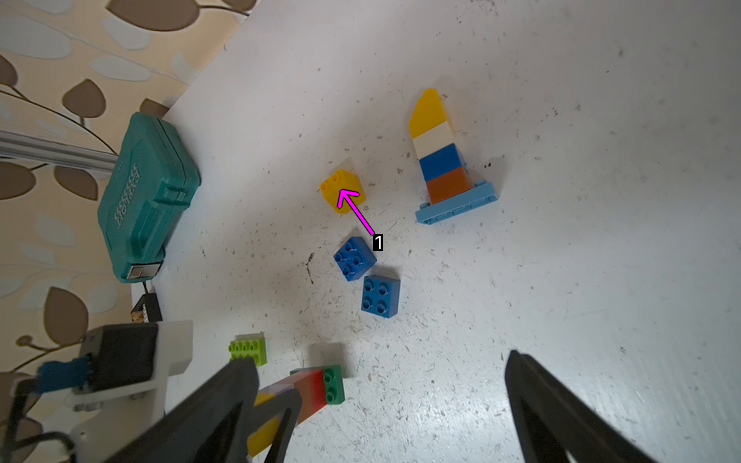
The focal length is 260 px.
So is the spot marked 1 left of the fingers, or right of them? Left
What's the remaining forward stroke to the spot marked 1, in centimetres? Approx. 19.4cm
